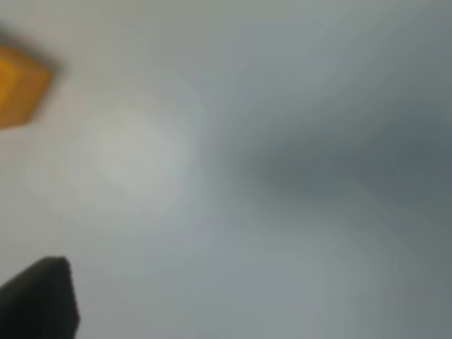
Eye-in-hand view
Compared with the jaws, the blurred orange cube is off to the left.
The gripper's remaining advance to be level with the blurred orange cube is 0.151m.
